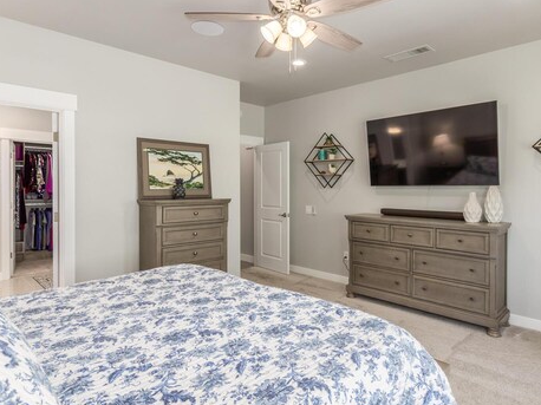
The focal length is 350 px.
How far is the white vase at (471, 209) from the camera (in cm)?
335.9
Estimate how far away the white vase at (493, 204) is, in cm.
328.5
